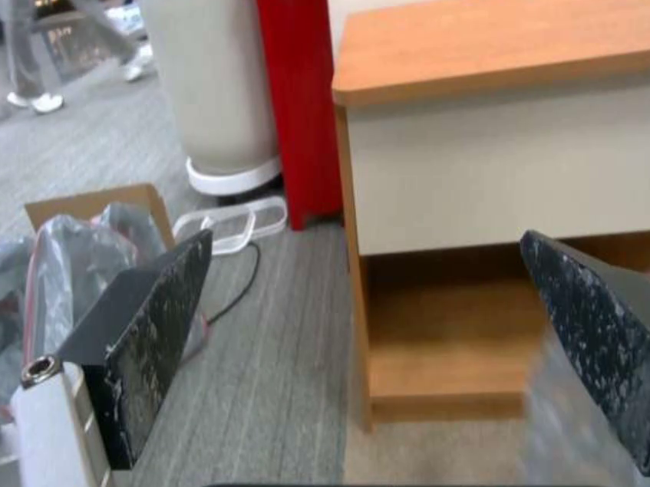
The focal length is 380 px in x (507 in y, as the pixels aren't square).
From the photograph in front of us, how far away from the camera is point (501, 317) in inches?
25.67

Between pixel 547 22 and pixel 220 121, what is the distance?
0.813 metres

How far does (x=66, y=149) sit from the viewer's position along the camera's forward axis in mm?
1808

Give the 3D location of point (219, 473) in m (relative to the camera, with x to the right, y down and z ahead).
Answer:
(-0.170, 0.277, 0.611)

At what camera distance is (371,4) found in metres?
0.656

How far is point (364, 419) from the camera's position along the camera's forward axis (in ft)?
2.090

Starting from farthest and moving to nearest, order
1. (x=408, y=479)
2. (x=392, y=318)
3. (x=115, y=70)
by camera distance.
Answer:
(x=115, y=70) > (x=392, y=318) > (x=408, y=479)

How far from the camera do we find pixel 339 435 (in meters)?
0.629

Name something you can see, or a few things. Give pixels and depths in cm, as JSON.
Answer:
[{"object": "white planter", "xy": [213, 80], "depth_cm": 96.7}, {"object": "red bin", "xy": [297, 87], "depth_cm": 88.2}, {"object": "desk", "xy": [516, 42], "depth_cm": 38.1}]

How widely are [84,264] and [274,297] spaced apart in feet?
1.252

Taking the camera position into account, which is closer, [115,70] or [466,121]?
[466,121]

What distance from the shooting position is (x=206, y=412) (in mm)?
687

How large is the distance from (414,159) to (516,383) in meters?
0.345

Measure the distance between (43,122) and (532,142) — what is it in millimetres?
2640

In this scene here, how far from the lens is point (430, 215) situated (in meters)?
0.427

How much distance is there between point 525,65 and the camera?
336 mm

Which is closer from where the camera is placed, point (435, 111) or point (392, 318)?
point (435, 111)

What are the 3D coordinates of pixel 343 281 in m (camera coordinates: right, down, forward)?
(0.043, 0.066, 0.879)
